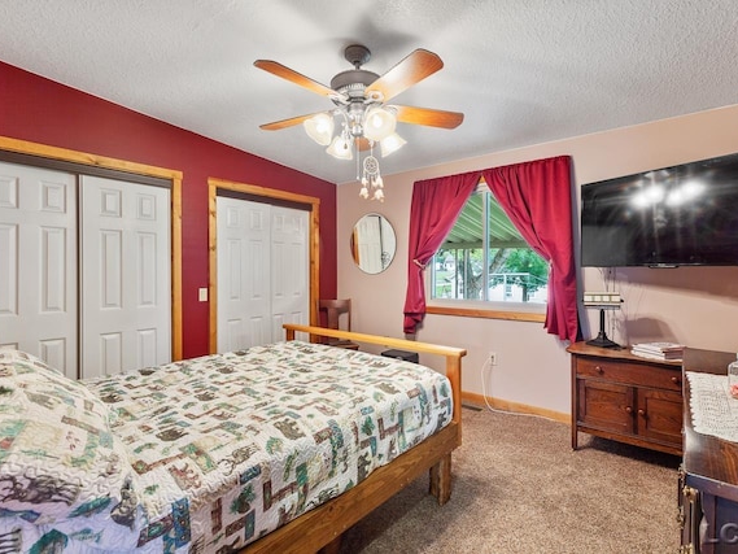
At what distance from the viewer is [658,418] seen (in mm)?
2365

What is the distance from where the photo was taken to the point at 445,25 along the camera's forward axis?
190cm

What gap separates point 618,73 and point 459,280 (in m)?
2.22

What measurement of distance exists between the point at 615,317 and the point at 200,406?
2922 millimetres

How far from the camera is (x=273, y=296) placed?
4184 millimetres

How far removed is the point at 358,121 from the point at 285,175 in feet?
7.66

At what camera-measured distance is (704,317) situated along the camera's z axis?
2616 millimetres

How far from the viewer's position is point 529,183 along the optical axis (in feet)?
10.9

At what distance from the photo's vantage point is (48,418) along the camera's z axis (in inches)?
42.0

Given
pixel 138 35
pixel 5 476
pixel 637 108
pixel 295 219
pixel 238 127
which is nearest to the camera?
pixel 5 476

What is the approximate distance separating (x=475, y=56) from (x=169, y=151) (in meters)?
2.57

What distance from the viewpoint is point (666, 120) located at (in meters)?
2.74

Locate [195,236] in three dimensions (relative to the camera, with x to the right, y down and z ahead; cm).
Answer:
(-155, -36, 356)

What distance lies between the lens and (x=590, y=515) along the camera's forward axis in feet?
6.59

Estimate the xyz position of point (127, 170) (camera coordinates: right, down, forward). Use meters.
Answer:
(-1.87, -0.83, 3.12)

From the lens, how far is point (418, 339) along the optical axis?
4202mm

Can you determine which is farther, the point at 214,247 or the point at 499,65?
the point at 214,247

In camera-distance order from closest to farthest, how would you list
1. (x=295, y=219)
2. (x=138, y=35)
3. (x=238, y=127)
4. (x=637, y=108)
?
(x=138, y=35), (x=637, y=108), (x=238, y=127), (x=295, y=219)

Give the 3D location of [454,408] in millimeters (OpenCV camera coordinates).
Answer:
(492, 749, 2240)

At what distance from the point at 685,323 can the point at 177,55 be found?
371 centimetres

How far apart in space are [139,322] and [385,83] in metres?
2.69

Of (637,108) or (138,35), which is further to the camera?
(637,108)

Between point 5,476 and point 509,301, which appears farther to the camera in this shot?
point 509,301
